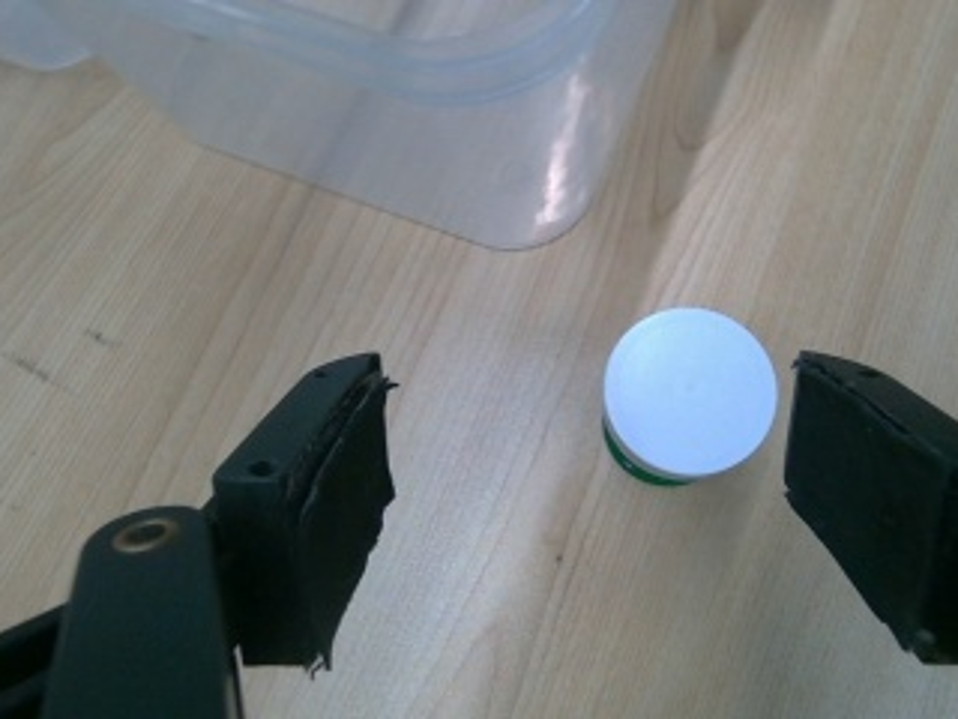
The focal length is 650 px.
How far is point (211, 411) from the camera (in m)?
0.221
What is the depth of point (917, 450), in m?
0.074
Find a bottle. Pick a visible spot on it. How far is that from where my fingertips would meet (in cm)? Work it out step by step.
Where the fingertips would meet: pixel (576, 403), depth ≈ 11.4 cm
Bottle: pixel (690, 396), depth ≈ 15.2 cm
Ahead = object depth - fingertip depth = 15.2 - 11.4 = 3.8 cm
Right of the fingertips ≈ 3.0 cm
Down from the fingertips ≈ 0.1 cm
Total distance = √(ahead² + right² + down²) = √(3.8² + 3.0² + 0.1²) = 4.8 cm
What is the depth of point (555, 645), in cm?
19.1
